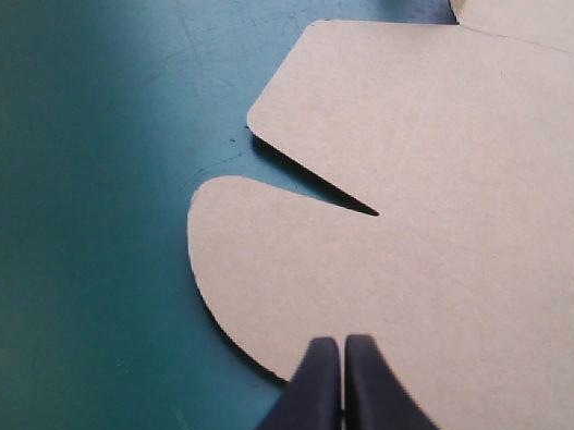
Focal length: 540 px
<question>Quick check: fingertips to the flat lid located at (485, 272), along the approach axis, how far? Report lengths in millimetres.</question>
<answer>121 millimetres.</answer>
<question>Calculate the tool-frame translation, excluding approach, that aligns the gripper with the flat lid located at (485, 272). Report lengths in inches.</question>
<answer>2.6 inches right, then 1.2 inches down.</answer>
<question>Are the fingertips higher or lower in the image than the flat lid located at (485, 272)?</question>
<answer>Lower.</answer>
